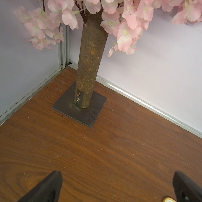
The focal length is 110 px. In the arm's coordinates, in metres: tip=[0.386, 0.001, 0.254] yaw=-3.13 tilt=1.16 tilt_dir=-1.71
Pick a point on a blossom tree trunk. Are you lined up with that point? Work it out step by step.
Blossom tree trunk: pixel (89, 61)
Spot straight below the gripper: (84, 192)
Error right in the image: about -0.047 m, after correcting for the viewing angle (in raw pixels, the point is right of the landing spot)
Error up in the image: about 0.220 m
Image right, in the arm's axes = (cos(yaw), sin(yaw)) = (cos(-3.13), sin(-3.13)) = (-1.000, -0.012)
Image up, in the arm's axes = (-sin(yaw), cos(yaw)) = (0.012, -1.000)
Move = error right * image right + error up * image up = -0.047 * (-1.000, -0.012) + 0.220 * (0.012, -1.000) = (0.050, -0.219) m
New position = tip + move = (0.386, 0.001) + (0.050, -0.219) = (0.436, -0.218) m
Length of the move = sqrt(0.050^2 + (-0.219)^2) = 0.225 m
Lined up (within 0.02 m)? 0.225 >= 0.02, so no
